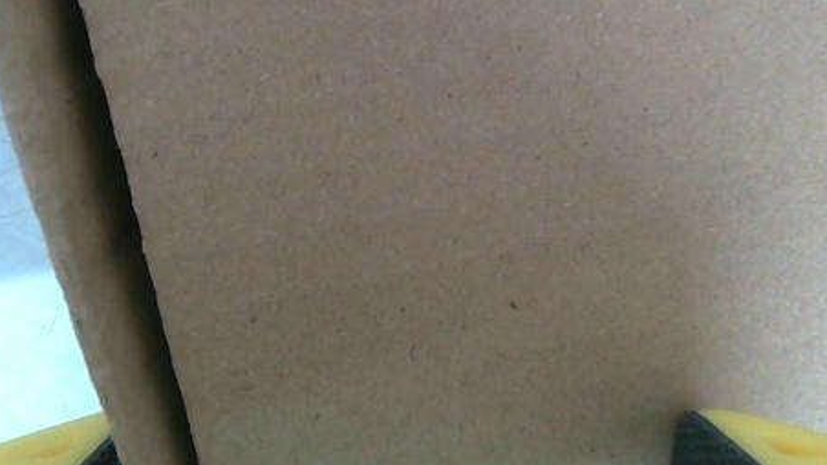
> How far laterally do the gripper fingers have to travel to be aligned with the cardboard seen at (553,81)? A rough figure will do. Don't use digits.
thirteen millimetres to the right
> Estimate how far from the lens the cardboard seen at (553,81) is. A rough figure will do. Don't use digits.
seventy-one millimetres
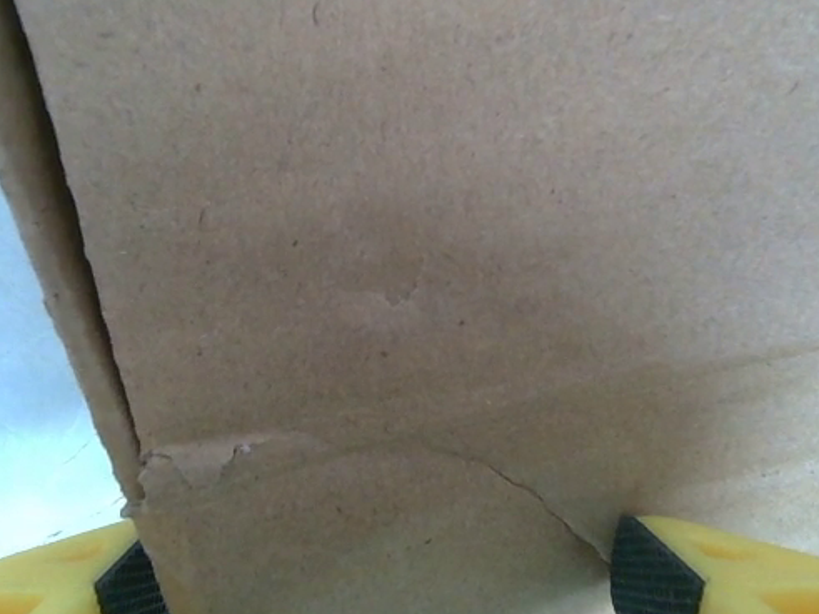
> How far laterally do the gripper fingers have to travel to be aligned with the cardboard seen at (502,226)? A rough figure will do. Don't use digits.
twelve millimetres to the right
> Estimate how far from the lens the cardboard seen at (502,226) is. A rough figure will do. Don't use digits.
seventy-three millimetres
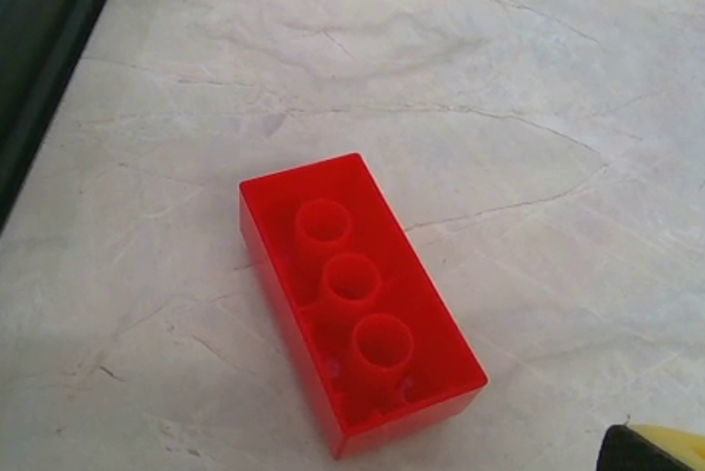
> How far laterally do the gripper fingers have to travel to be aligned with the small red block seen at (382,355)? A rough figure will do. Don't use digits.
twenty millimetres to the right
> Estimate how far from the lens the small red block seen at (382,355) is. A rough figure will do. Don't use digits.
one hundred thirty-two millimetres
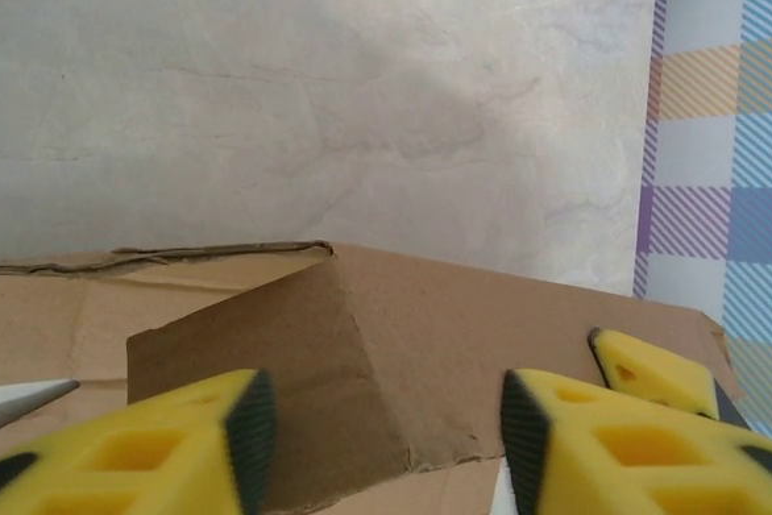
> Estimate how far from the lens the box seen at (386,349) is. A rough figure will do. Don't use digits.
one hundred four millimetres
